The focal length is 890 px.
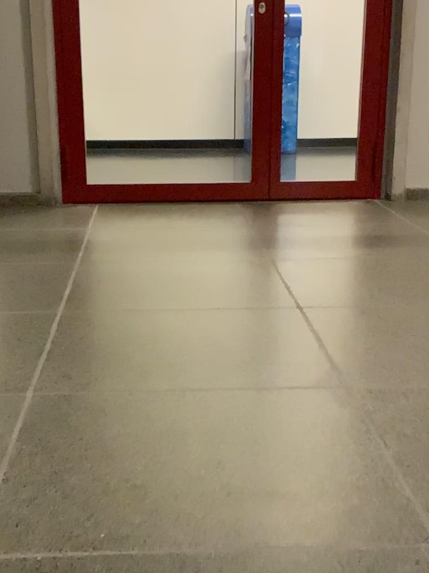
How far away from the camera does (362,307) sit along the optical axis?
2.69m

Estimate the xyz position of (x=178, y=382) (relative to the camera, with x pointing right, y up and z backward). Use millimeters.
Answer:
(-83, -222, -2063)

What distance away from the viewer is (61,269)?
3.14 metres

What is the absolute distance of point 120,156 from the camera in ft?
15.7

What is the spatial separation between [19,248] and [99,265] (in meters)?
0.45

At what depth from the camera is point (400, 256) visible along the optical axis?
3.35 meters

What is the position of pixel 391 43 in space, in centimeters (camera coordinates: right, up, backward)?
(87, 120, -444)

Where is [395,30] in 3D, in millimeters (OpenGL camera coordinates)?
(891, 1254, -4430)

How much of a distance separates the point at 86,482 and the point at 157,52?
343 cm

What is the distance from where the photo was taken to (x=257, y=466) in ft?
5.41

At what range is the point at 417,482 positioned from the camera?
159 cm

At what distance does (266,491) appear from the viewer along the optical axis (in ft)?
5.11

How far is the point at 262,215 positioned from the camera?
4268 millimetres

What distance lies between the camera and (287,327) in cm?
249
